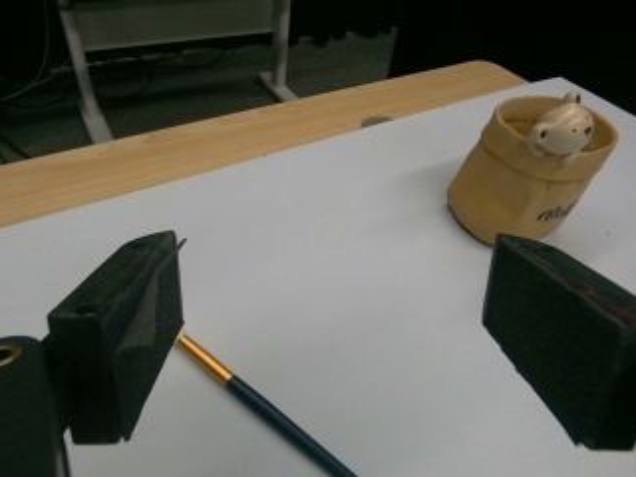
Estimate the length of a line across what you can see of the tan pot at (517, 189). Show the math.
Physical size: about 7.2 cm
Edge pixels: (479, 138), (576, 200)
Size in the image = sqrt((576 - 479)^2 + (200 - 138)^2) = 115 px
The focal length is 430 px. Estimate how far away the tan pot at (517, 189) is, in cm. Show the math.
Depth = focal length * physical size / size in the image = 430 * 7.2 / 115 = 26.9 cm
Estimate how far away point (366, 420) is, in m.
0.210
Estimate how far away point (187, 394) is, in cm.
21.2
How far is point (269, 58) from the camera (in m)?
2.084
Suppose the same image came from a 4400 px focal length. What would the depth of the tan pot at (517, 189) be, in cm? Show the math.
Depth = focal length * physical size / size in the image = 4400 * 7.2 / 115 = 275.5 cm
